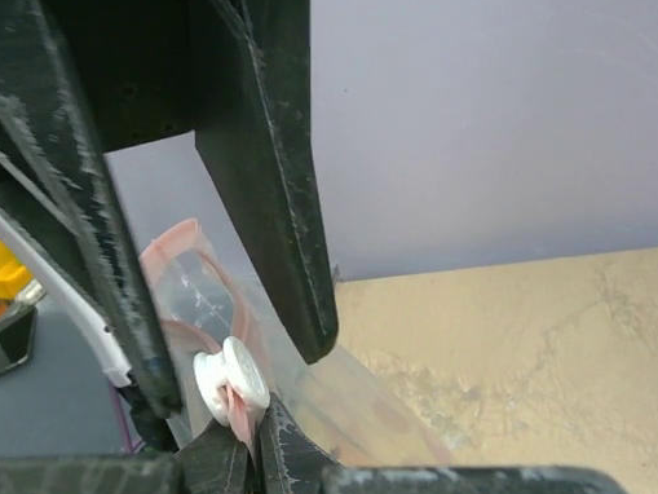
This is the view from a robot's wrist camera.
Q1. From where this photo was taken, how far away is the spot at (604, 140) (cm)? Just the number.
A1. 56.3

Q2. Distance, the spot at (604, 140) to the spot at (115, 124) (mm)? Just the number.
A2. 527

